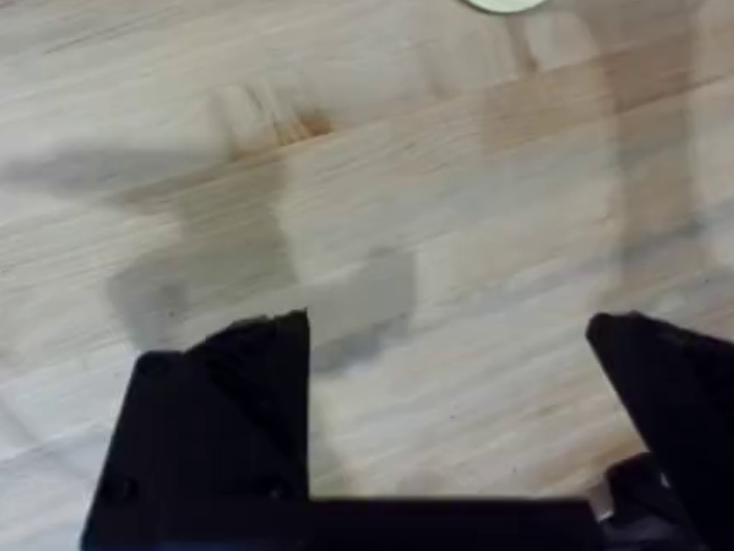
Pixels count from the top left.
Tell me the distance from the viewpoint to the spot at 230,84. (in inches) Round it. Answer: 16 inches
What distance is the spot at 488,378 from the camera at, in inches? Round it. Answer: 19 inches
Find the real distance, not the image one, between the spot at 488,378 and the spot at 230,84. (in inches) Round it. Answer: 11 inches
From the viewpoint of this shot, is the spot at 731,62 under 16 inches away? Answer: No
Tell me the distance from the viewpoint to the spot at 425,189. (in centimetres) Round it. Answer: 45 centimetres
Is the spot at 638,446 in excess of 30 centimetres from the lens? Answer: Yes
